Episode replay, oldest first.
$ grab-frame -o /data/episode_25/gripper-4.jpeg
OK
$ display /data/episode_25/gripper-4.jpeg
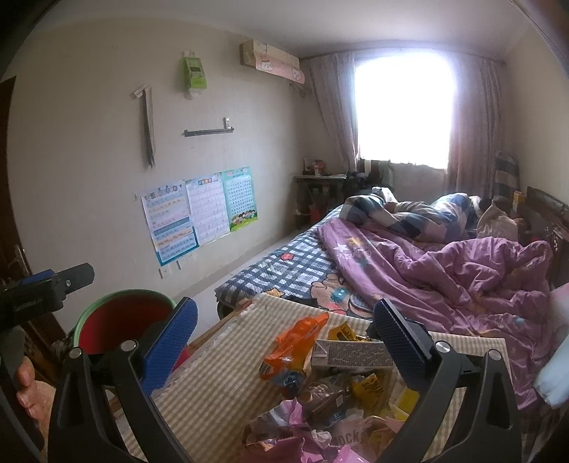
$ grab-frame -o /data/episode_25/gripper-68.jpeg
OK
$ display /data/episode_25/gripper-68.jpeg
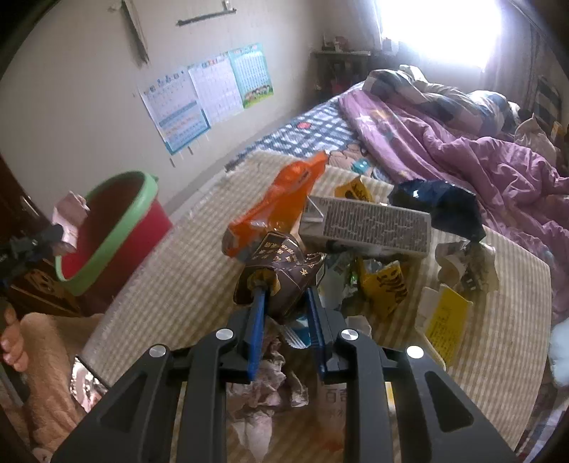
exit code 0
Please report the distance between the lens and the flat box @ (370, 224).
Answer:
0.16 meters.
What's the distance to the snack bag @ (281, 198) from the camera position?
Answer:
0.18 meters.
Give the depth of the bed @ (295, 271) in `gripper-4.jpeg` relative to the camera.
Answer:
1.16 meters.
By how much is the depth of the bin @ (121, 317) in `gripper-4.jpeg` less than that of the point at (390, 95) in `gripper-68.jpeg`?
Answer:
0.69 meters.
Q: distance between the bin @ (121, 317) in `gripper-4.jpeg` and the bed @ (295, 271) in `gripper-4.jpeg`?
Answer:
0.90 meters.
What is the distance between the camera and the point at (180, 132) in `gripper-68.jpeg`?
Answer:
1.35 meters.
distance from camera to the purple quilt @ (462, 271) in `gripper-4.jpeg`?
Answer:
0.78 meters.
